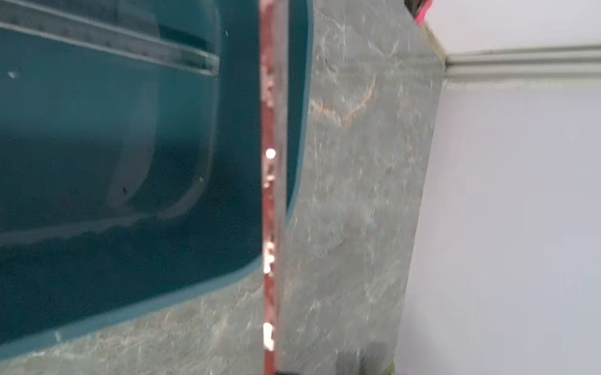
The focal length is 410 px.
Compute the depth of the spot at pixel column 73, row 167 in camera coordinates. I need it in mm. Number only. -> 179
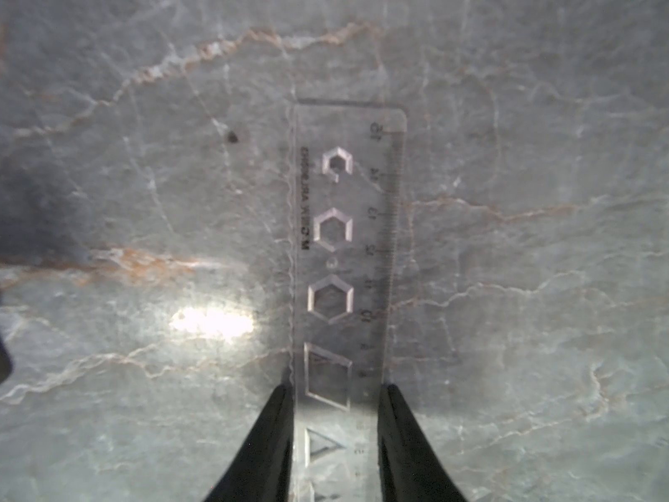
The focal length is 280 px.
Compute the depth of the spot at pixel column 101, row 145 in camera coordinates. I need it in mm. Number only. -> 76
